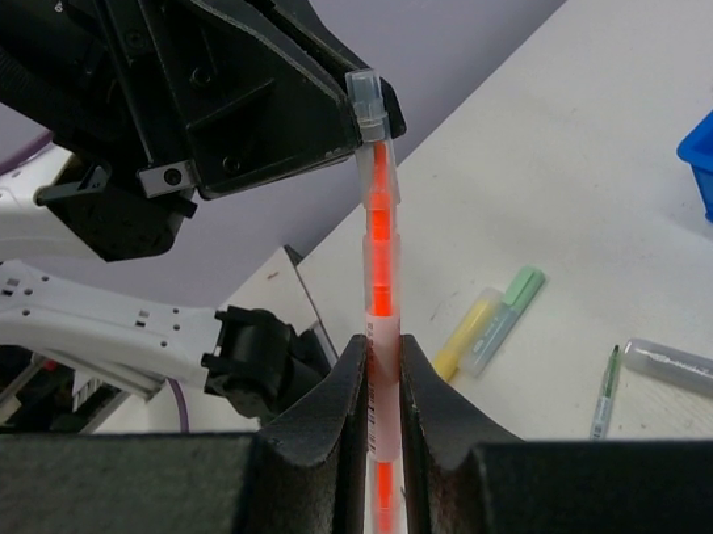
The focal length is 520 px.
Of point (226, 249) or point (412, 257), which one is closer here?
point (412, 257)

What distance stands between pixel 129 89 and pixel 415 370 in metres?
0.142

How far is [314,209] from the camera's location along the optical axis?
783 millimetres

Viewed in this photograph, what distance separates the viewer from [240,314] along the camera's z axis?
0.490 meters

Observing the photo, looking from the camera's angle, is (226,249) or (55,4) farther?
(226,249)

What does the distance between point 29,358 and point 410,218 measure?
1205 millimetres

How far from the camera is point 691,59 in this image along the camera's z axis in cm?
49.7

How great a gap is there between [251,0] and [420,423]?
5.38 inches

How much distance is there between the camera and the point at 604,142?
51.4cm

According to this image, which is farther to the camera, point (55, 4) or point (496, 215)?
point (496, 215)

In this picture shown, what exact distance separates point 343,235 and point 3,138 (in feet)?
1.347

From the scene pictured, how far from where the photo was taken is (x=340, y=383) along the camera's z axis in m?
0.103

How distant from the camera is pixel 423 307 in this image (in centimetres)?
55.2

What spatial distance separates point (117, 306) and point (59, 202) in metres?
0.190

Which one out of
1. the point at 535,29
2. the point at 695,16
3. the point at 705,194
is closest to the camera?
the point at 705,194

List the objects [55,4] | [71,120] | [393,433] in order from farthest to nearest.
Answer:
[71,120] > [55,4] > [393,433]

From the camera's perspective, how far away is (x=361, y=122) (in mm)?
124

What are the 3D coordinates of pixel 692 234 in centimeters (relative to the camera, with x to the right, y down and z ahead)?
(27.4, -2.7, 40.2)

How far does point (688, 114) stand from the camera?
1.524 ft

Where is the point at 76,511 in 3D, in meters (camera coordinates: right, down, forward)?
(-0.017, 0.015, 0.032)

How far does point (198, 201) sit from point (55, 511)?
720 millimetres

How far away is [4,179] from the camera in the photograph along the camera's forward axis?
32.5 cm

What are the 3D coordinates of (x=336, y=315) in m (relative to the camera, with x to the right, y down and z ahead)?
(-0.024, 0.060, 0.641)
